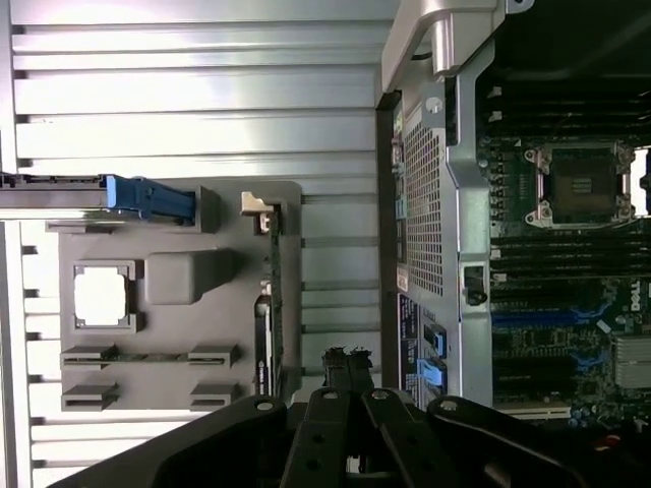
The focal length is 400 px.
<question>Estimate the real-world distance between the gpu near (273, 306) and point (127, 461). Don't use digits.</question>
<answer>Eight inches</answer>
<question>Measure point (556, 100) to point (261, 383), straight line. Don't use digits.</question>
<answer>Thirteen inches</answer>
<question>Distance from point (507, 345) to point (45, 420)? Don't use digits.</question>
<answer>Seventeen inches</answer>
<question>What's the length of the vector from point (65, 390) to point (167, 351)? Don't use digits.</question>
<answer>Four inches</answer>
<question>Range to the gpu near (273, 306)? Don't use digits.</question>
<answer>Eleven inches</answer>
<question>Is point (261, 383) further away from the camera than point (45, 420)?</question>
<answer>No</answer>
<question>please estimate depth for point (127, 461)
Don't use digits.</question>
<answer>Three inches</answer>
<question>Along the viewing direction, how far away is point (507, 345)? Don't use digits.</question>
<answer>Fourteen inches</answer>
